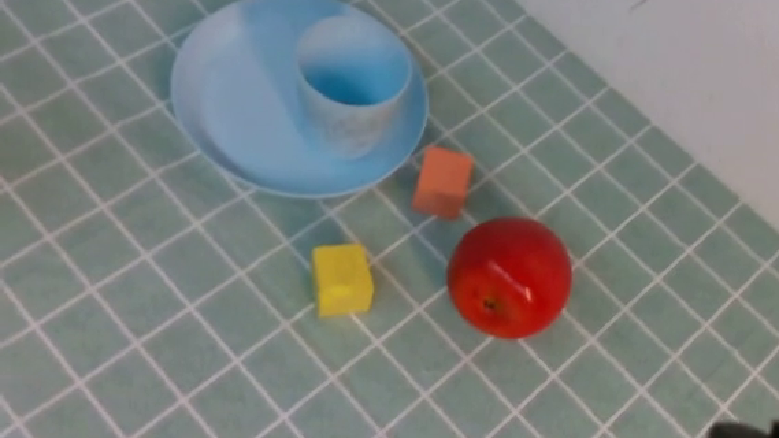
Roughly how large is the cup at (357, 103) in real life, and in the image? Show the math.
Actual span ≈ 10.7 cm
Endpoints: (349, 16), (363, 154)
Apparent span = √((363 - 349)² + (154 - 16)²) = 139 px
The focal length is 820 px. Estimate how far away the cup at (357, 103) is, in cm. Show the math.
Depth = focal length · actual span / apparent span = 820 · 10.7 / 139 = 63.1 cm
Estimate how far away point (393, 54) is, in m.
0.62
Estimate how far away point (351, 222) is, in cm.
60.3
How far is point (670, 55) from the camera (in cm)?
66.1
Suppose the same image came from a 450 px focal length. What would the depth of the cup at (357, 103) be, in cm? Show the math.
Depth = focal length · actual span / apparent span = 450 · 10.7 / 139 = 34.6 cm
